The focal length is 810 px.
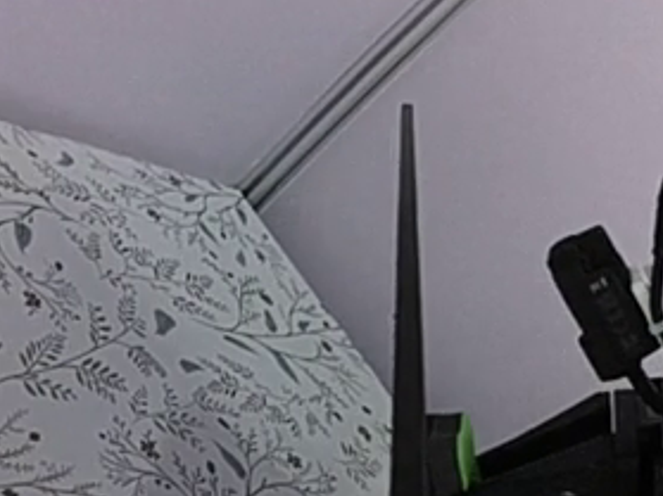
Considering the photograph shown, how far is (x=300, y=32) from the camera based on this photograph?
765 mm

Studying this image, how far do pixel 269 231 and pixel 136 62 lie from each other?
0.849 feet

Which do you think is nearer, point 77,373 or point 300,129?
point 77,373

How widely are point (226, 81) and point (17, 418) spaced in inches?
17.70

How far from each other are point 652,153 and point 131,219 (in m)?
0.483

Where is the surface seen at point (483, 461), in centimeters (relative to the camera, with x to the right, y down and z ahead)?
(6.6, 9.3, 34.0)

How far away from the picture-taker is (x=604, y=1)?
0.777 meters

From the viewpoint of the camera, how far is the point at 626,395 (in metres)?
0.305

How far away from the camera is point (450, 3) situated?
0.840 meters

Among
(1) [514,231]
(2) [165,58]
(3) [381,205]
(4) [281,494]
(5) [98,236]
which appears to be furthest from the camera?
(3) [381,205]

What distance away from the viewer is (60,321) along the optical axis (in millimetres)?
471

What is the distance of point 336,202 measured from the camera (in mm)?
892

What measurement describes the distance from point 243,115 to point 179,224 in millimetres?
170

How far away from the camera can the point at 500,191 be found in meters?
0.805

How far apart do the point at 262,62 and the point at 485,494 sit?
0.556 meters

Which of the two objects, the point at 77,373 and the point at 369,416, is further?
the point at 369,416

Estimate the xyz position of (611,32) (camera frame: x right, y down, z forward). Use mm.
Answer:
(280, -223, 769)

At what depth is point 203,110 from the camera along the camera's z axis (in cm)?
77.2

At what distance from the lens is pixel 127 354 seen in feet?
1.636

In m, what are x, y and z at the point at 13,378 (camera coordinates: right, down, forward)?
(-0.169, 0.066, 0.402)

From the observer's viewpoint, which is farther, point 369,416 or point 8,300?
point 369,416

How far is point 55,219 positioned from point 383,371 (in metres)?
0.404

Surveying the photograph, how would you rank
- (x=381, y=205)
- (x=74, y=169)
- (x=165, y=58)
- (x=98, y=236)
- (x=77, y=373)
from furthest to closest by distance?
1. (x=381, y=205)
2. (x=165, y=58)
3. (x=74, y=169)
4. (x=98, y=236)
5. (x=77, y=373)
